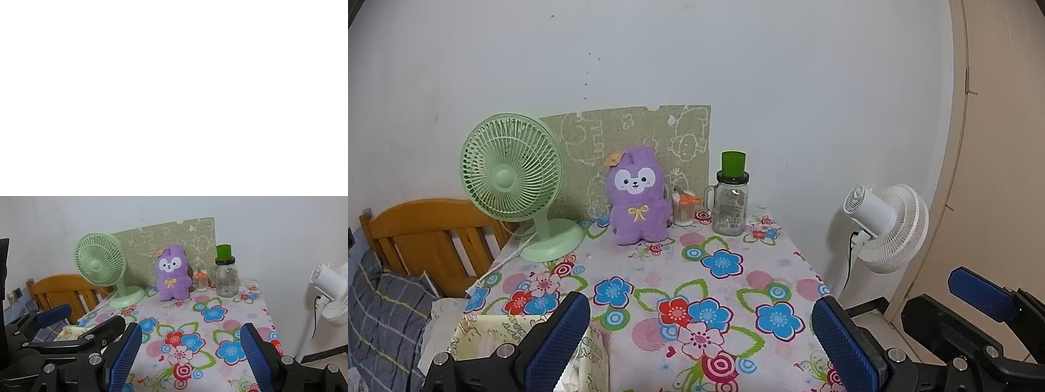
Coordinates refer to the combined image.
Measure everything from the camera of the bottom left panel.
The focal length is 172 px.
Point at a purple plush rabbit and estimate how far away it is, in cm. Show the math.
Position in the image: (172, 273)
Edges: (156, 275), (187, 271)
Span in the image = √((187 − 156)² + (275 − 271)²) = 31 px
Actual span ≈ 12.4 cm
Distance = focal length × actual span ÷ span in the image = 172 × 12.4 ÷ 31 = 68.8 cm
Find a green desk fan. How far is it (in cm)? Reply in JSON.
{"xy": [103, 268], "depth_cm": 55.4}
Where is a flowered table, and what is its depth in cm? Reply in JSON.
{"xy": [192, 371], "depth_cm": 35.1}
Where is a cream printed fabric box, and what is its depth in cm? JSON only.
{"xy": [71, 330], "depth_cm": 39.5}
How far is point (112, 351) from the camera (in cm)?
8.4
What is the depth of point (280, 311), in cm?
77.8
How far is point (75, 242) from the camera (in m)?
0.776
